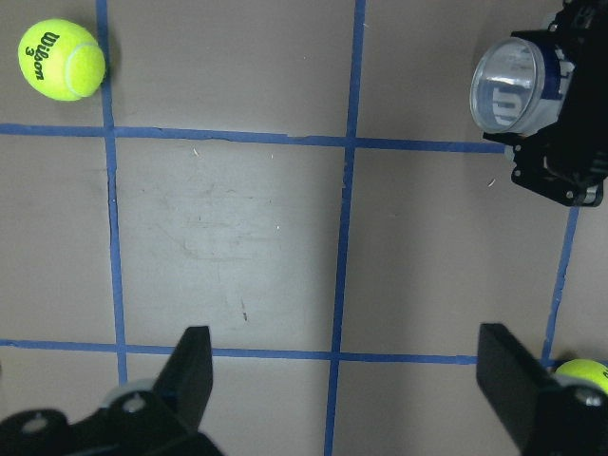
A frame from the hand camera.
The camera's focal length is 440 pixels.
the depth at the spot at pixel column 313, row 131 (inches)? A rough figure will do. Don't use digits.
seventeen inches
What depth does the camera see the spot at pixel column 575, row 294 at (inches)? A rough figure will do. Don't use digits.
nineteen inches
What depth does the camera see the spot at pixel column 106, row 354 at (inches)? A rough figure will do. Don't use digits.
twenty inches
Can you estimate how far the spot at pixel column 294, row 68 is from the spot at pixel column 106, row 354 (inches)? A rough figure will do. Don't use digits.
fifteen inches
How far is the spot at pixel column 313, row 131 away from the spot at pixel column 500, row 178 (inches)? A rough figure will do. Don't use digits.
eight inches
